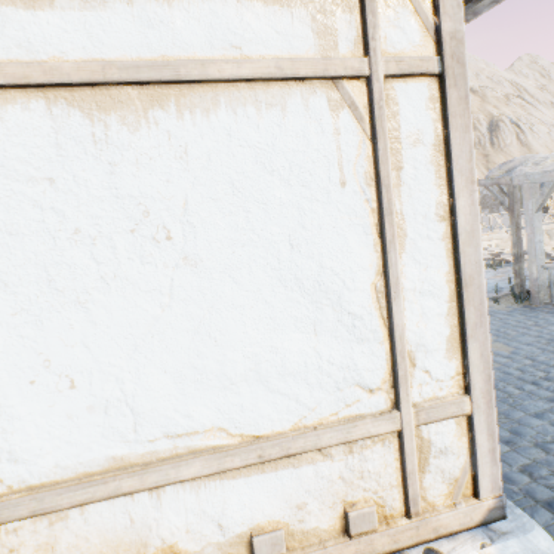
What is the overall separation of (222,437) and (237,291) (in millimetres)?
692

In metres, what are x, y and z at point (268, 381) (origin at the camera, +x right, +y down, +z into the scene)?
(-0.04, 0.49, 2.35)

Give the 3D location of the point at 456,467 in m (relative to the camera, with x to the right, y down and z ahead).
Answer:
(0.97, 1.01, 2.68)

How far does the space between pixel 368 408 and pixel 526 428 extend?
4.09 metres

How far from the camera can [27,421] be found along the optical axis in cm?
211

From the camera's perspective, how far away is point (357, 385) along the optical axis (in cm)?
247

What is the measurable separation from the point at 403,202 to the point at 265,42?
1050mm

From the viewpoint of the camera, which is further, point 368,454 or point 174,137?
point 368,454

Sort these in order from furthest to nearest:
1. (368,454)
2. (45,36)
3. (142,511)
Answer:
(368,454), (142,511), (45,36)

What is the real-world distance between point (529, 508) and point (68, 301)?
14.0ft

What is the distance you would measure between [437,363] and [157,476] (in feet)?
4.89

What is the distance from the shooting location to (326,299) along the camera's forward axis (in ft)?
7.80

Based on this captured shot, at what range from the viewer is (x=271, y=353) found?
7.68 feet

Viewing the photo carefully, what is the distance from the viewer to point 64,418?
2.15 m

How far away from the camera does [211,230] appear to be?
2.20 m

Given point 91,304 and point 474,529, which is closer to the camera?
point 91,304

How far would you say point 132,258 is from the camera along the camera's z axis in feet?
6.98

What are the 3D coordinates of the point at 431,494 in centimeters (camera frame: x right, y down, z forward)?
(82, 113, 266)

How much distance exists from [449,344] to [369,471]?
2.55 ft

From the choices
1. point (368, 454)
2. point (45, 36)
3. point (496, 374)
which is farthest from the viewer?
point (496, 374)

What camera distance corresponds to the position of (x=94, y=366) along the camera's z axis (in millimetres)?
2149

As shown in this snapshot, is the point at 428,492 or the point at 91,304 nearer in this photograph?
the point at 91,304

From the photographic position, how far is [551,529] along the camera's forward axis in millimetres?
4066
